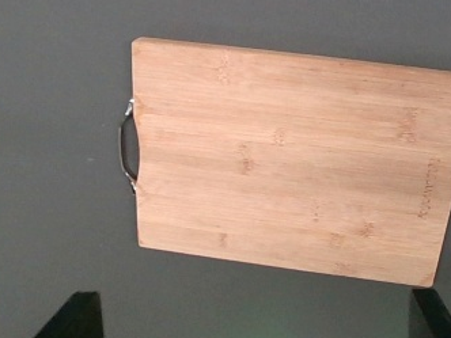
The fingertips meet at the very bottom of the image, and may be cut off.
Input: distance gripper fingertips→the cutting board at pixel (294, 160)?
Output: 36.9 cm
